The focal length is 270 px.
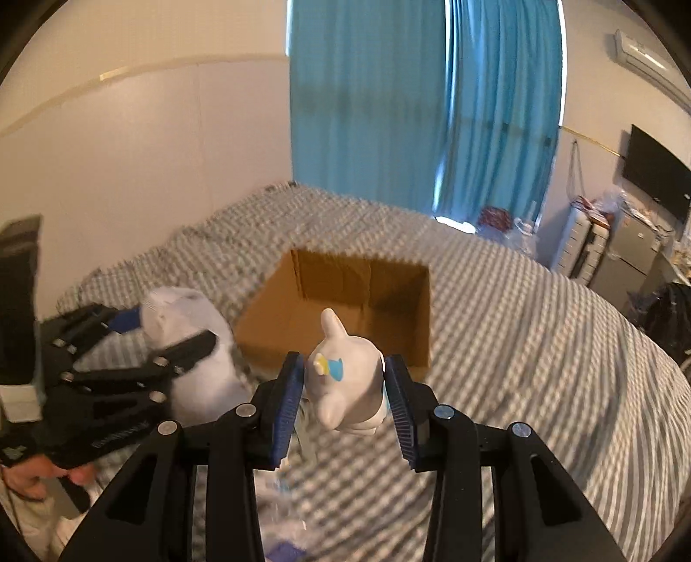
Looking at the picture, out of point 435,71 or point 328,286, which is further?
point 435,71

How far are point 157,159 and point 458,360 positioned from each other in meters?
0.813

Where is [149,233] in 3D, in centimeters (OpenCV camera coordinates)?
(-53.8, -13.6, 58.7)

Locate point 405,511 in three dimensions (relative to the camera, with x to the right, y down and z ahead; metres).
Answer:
(0.064, 0.244, 0.203)

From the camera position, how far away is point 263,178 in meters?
0.837

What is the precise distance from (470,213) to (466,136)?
69.3cm

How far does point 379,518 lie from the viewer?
0.663 feet

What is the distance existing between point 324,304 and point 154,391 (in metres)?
0.373

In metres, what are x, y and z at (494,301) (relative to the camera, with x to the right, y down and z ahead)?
(0.282, 0.036, 0.453)

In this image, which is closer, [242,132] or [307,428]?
[307,428]

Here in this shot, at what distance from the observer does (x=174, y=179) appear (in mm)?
590

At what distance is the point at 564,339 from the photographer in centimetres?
34.6

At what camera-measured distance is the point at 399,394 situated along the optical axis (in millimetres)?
90

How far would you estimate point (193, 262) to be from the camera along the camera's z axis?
1.693 feet

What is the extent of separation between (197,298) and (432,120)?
209.8 cm

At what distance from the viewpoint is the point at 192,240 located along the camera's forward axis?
0.596 meters

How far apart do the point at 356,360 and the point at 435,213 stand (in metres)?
2.499

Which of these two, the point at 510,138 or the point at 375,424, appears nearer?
the point at 375,424

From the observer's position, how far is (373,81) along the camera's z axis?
1088 millimetres

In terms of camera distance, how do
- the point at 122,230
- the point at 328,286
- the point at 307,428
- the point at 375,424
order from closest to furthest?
the point at 375,424
the point at 307,428
the point at 328,286
the point at 122,230

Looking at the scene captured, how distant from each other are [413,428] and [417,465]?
1.2 centimetres

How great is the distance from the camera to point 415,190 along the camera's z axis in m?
1.881

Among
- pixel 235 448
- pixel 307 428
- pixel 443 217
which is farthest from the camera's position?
pixel 443 217
